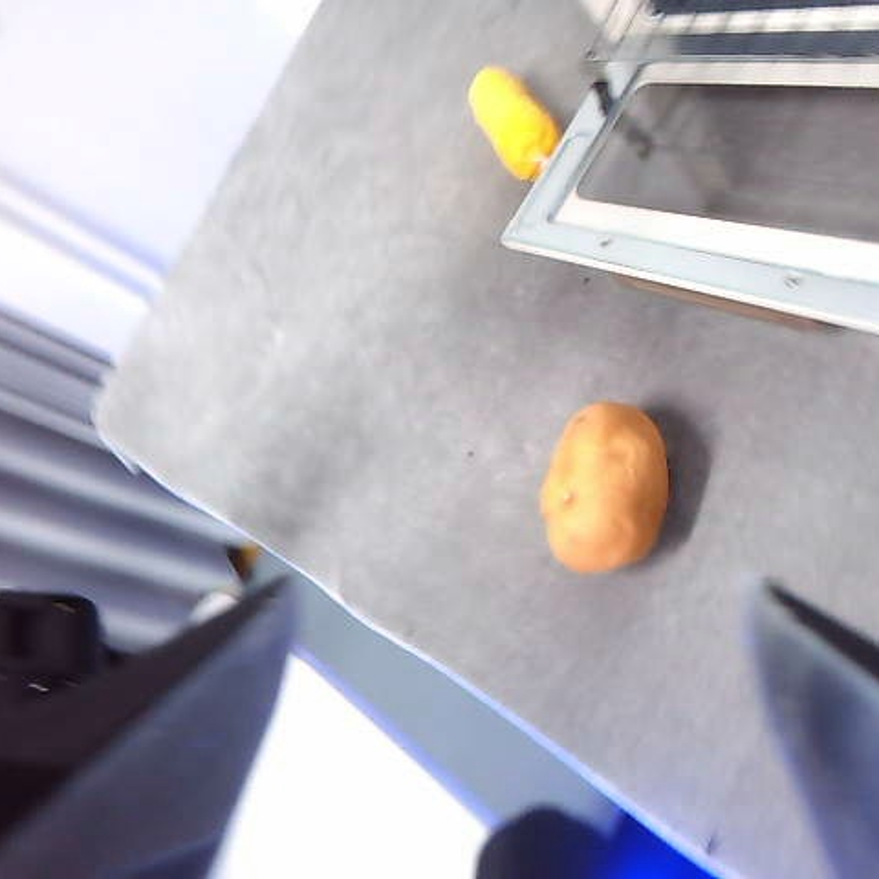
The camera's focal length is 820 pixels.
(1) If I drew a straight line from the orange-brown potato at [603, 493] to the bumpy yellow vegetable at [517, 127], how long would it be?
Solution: Around 307 millimeters
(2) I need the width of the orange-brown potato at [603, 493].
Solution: Around 63 millimeters
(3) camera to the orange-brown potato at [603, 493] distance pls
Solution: Around 402 millimeters
